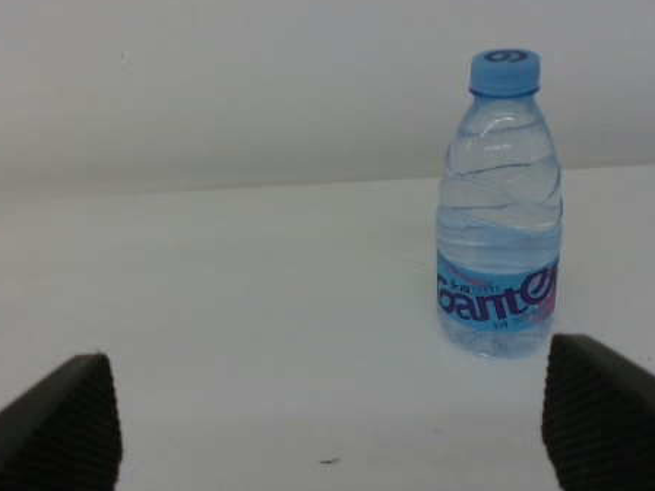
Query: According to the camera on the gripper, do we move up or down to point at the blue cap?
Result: Up
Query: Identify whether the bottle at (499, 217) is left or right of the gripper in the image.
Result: Right
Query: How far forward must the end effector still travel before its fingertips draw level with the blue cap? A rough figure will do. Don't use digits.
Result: Two hundred thirteen millimetres
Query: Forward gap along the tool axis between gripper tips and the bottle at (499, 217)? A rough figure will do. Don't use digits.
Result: Two hundred eleven millimetres
